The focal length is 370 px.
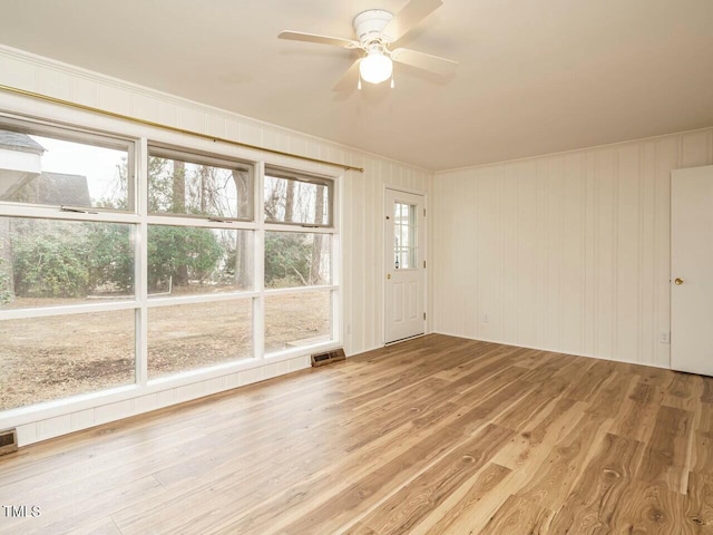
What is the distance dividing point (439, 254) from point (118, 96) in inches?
175

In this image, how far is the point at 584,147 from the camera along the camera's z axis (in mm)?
4355

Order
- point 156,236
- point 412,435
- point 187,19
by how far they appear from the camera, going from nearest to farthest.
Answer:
point 187,19
point 412,435
point 156,236

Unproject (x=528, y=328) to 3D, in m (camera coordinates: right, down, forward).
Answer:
(2.27, 0.80, 4.93)

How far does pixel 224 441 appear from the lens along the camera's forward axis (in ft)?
8.04

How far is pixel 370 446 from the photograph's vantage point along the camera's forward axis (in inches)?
94.7

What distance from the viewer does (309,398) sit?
3.19m

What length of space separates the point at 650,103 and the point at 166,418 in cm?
460

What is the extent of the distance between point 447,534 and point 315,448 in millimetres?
977

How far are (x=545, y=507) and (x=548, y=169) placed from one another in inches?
160

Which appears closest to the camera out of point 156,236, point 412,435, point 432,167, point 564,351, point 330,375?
point 412,435

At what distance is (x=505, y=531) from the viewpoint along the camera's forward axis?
1.67 meters

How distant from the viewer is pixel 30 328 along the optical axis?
2475 millimetres

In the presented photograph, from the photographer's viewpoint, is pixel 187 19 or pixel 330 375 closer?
pixel 187 19

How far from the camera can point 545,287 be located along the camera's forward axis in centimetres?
478

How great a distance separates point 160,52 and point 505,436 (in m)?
3.37

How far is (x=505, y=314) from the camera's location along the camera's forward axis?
16.8 ft

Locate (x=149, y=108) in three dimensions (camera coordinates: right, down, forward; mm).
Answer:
(-1609, -1236, 2908)

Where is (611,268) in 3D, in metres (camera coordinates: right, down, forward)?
(2.94, 0.01, 4.32)

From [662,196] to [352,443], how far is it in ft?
13.5

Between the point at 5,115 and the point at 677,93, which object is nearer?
the point at 5,115

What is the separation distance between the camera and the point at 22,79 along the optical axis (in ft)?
7.82
